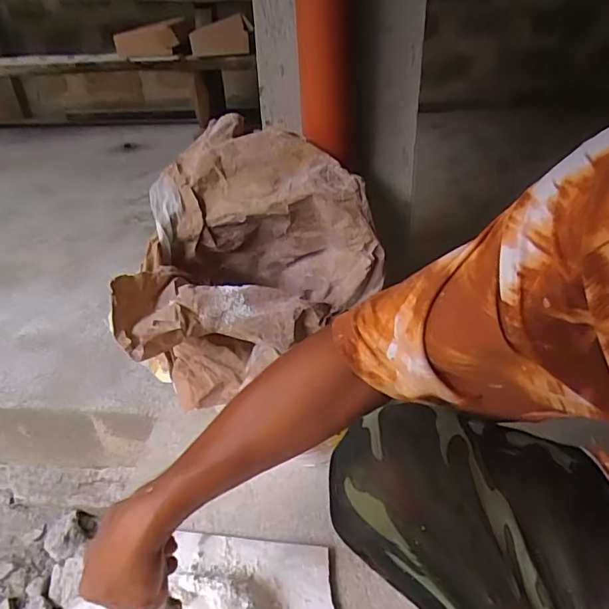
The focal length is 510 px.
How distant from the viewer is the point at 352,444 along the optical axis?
376 mm

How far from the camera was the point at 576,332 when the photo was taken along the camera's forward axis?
0.312 meters

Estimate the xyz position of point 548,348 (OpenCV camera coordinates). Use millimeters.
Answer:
(154, 27, 323)

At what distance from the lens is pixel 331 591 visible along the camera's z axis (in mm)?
652

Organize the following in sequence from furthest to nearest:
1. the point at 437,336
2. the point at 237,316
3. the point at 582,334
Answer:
the point at 237,316
the point at 437,336
the point at 582,334

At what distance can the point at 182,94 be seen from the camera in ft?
8.775

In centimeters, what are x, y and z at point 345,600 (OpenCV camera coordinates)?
(5.2, 37.5, 64.6)

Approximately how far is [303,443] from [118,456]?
71.2 centimetres

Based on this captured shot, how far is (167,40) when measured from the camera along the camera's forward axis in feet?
5.805

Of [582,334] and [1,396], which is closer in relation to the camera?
[582,334]

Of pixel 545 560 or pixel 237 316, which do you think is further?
pixel 237 316

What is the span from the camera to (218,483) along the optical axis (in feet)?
1.386

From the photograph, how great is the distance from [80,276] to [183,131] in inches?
51.90

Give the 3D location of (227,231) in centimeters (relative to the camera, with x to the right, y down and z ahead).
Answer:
(-10.9, -10.3, 71.7)

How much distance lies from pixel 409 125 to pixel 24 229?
4.460ft

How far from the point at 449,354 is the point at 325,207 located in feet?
1.235

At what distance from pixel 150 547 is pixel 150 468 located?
0.460 meters

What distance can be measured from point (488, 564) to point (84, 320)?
3.535 ft

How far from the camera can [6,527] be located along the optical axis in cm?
100.0

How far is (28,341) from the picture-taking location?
1.116m

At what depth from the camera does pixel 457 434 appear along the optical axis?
13.81 inches

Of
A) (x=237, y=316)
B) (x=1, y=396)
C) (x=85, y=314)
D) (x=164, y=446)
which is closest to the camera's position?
(x=237, y=316)

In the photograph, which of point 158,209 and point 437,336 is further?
point 158,209
